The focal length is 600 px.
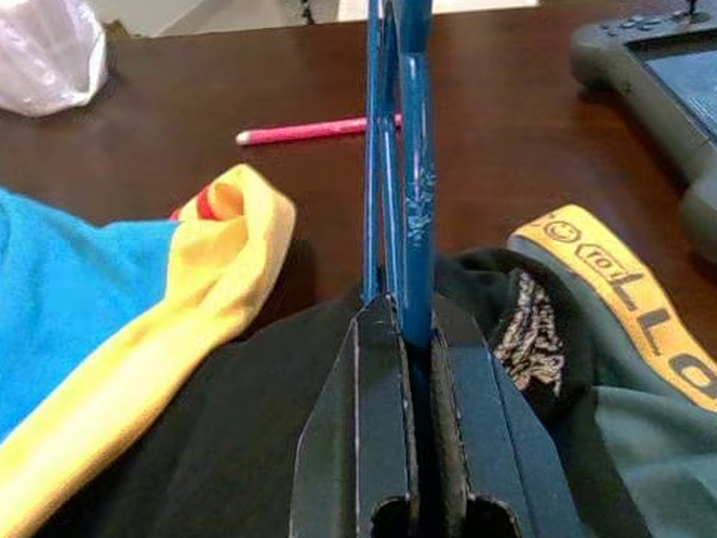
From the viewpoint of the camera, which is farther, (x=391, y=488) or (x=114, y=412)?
(x=114, y=412)

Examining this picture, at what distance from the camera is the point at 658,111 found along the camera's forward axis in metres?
0.344

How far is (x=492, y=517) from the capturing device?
0.065 m

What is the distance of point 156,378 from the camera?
0.231 m

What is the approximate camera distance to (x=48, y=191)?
18.96 inches

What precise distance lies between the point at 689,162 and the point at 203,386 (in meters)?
0.267

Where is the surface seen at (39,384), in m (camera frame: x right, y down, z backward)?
(-0.137, 0.049, -0.257)

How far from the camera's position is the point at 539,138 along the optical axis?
0.406 m

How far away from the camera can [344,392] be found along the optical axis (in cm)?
7.8

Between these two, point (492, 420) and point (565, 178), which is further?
point (565, 178)

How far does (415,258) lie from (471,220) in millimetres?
280

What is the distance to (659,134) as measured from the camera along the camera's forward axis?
342 mm

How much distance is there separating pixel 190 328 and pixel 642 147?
11.71 inches

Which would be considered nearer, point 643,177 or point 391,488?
point 391,488

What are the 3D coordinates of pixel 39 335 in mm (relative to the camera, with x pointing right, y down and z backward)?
(-146, 30, -272)

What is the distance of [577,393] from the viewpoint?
213 millimetres

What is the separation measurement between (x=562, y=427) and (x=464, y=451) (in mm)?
154

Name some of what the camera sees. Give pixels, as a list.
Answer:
- thin blue wire hanger (397, 107)
